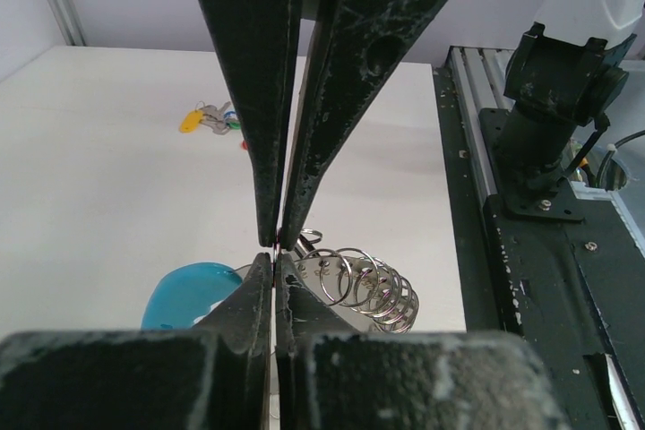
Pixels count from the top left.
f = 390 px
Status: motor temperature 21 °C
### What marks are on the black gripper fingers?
They have small pale scuffs and specks on their dark surface.

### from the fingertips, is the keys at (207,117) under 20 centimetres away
no

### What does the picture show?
A black gripper is over a white table with a coiled metal spring, a rounded blue object and a bunch of keys, beside a dark frame with black equipment mounted on it.

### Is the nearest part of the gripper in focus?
No, the dark part at the bottom edge of the photo looks blurry.

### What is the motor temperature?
21 °C

